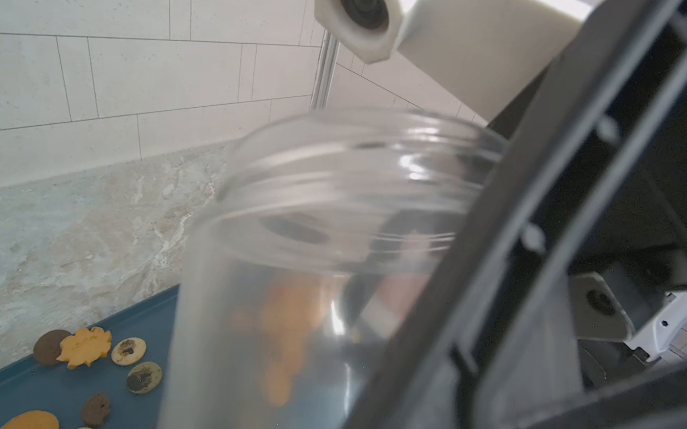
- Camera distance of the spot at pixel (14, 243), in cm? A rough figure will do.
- Close to 46 centimeters.
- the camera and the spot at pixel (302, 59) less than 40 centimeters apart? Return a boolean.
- false
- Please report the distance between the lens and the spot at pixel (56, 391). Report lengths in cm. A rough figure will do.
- The depth is 35 centimeters.
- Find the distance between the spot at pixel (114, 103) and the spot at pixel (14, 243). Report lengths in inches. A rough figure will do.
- Somewhere around 9 inches.
